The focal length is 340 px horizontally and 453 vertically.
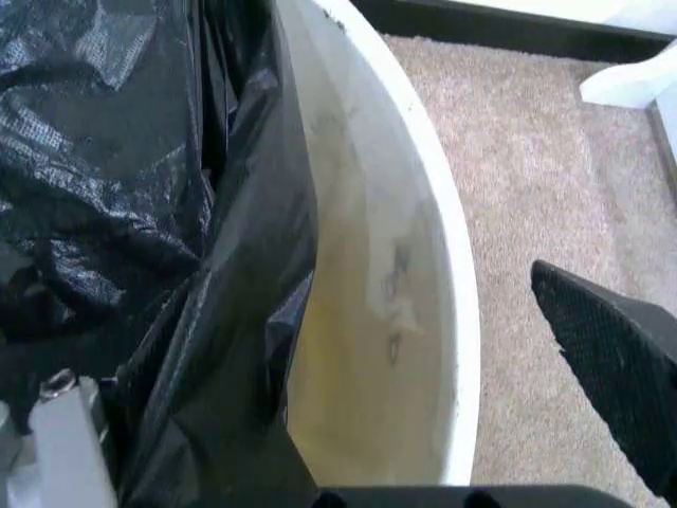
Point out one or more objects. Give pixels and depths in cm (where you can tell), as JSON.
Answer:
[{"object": "garbage bag", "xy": [159, 211]}, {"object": "trash bin wall", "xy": [423, 211], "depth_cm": 15.4}]

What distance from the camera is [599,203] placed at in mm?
539

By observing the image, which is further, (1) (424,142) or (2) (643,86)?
(2) (643,86)

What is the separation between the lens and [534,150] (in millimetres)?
536

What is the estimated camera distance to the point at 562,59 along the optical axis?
0.60 metres

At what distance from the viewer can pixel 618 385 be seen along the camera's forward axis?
3.21 inches

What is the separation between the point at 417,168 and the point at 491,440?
1.136ft

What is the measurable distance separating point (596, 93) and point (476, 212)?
0.32m

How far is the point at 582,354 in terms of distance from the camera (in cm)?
9.3

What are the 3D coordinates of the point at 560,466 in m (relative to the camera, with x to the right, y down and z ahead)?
(0.274, 0.191, 0.413)

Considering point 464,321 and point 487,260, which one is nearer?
point 464,321

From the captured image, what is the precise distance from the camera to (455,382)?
0.13 metres

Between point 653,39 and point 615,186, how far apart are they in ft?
0.73

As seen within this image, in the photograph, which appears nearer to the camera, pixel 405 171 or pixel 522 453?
pixel 405 171

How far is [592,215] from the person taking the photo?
0.53m

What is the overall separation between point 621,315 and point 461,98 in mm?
503

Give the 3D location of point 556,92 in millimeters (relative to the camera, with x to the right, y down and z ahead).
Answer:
(379, -210, 580)

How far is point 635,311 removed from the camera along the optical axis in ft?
0.27
